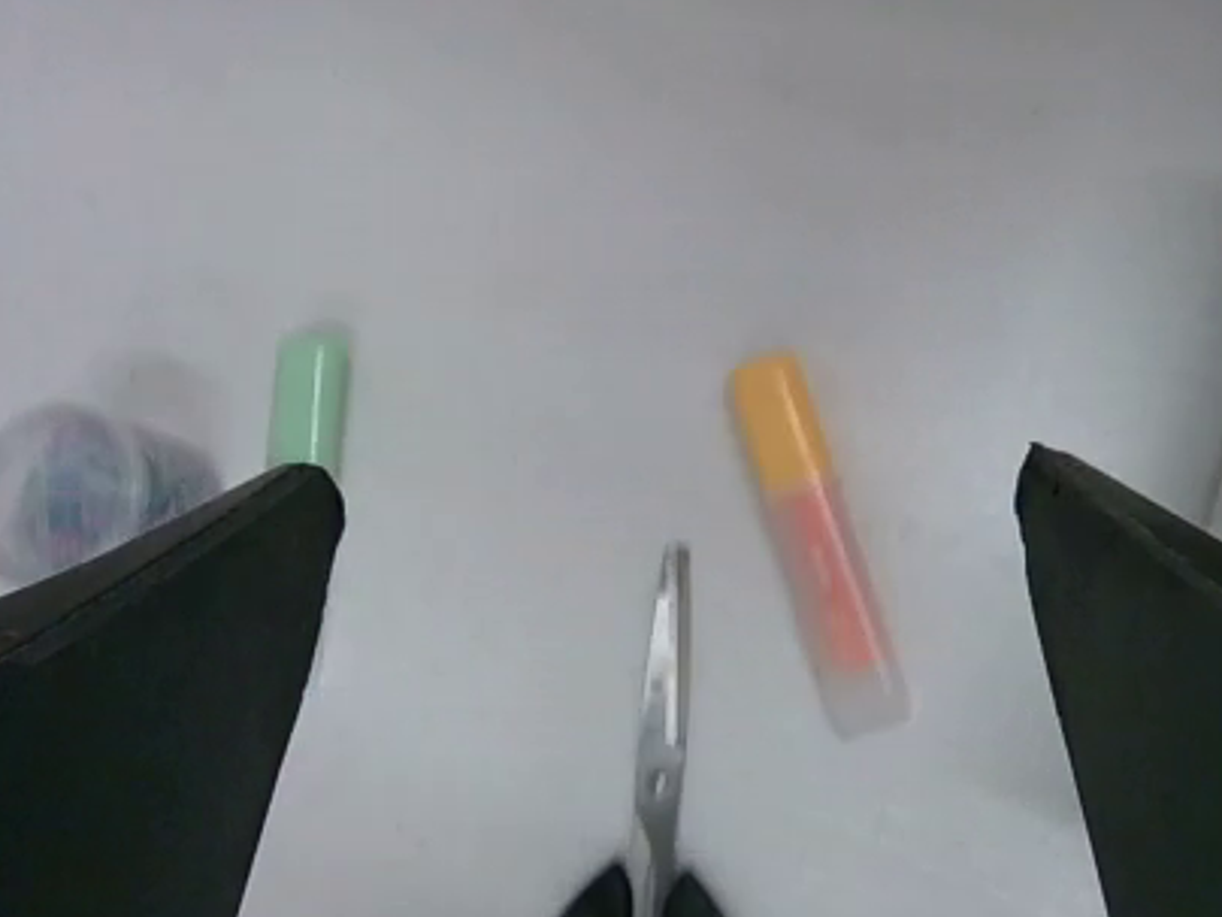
Query: If a loop walks image rows from top to bottom, which of the green highlighter at (310, 364) or the yellow highlighter at (863, 685) does it hit last?
Result: the yellow highlighter
Query: Seen from the camera, does reaching the yellow highlighter at (863, 685) from its left put the hand between the green highlighter at (310, 364) and the yellow highlighter at (863, 685)?
Result: yes
Query: Hauling the yellow highlighter at (863, 685) over to the green highlighter at (310, 364), which side of the yellow highlighter at (863, 685) is the trailing side, left or right?
Result: right
